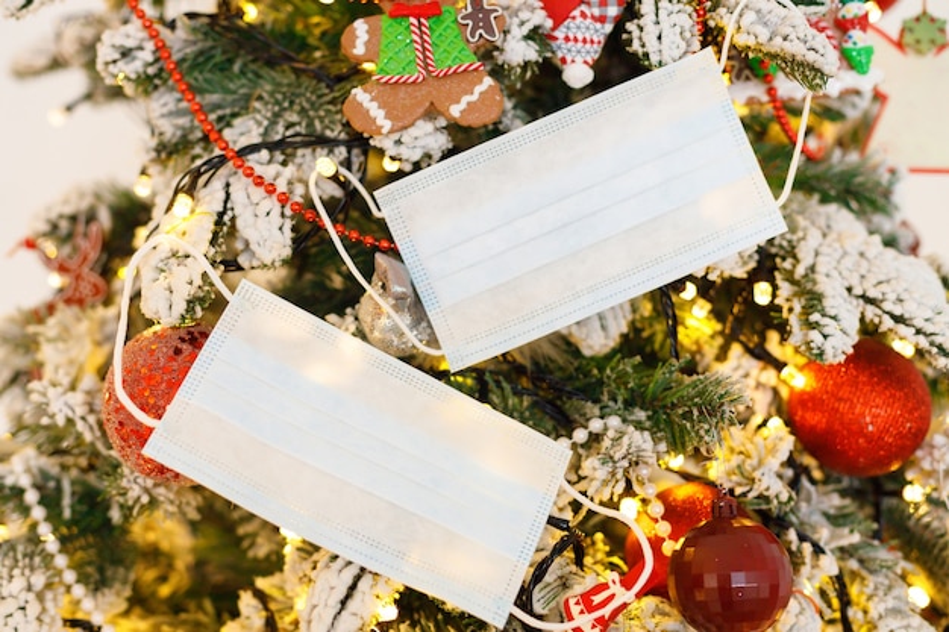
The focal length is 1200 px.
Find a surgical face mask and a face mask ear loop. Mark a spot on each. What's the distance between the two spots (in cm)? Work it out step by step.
Surgical face mask: at (360, 450), depth ≈ 57.3 cm
Face mask ear loop: at (128, 302), depth ≈ 57.6 cm
Difference in the image plane ≈ 13.2 cm
Depth difference = 57.6 - 57.3 = 0.3 cm
Distance = √(difference in the image plane² + depth difference²) = √(13.2² + 0.3²) = 13.2 cm
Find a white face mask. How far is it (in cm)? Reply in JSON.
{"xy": [579, 211], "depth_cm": 58.3}
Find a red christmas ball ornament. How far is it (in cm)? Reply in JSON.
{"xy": [149, 391], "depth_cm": 56.9}
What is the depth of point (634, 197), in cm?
58.4
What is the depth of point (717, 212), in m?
0.585
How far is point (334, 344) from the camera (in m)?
0.578
